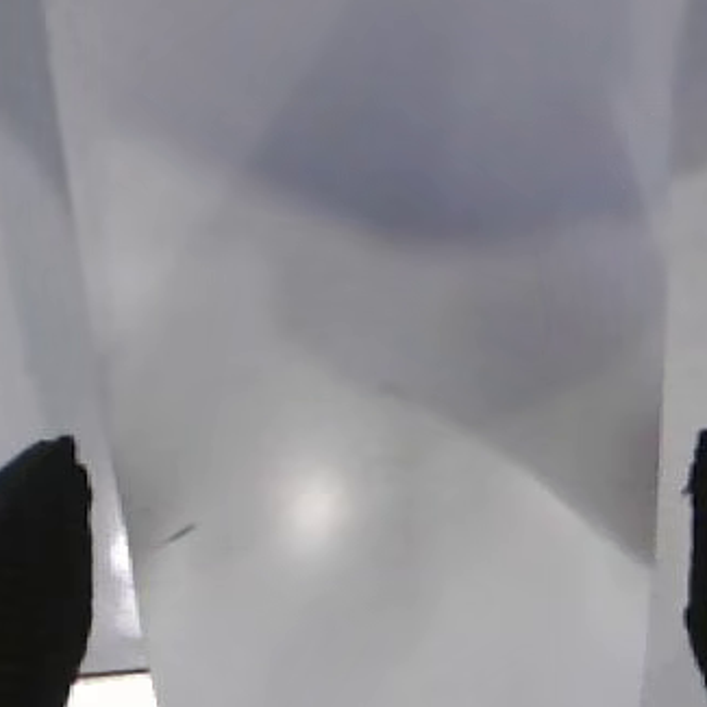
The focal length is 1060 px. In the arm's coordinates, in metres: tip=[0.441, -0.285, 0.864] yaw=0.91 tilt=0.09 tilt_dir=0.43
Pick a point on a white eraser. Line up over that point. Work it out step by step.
White eraser: pixel (362, 323)
Going straight down, the gripper lands at: (384, 474)
Gap right in the picture ≈ -0.002 m
Gap up in the picture ≈ 0.019 m
Picture right, in the arm's axes = (cos(yaw), sin(yaw)) = (cos(0.91), sin(0.91)) = (0.614, 0.790)
Picture up, in the arm's axes = (-sin(yaw), cos(yaw)) = (-0.790, 0.614)
Move = gap right × picture right + gap up × picture up = -0.002 × (0.614, 0.790) + 0.019 × (-0.790, 0.614) = (-0.016, 0.010) m
Target = tip + move = (0.441, -0.285) + (-0.016, 0.010) = (0.425, -0.275) m
Distance to move = √((-0.016)² + 0.010²) = 0.019 m
Lined up already (within 0.02 m)? 0.019 < 0.02, so yes
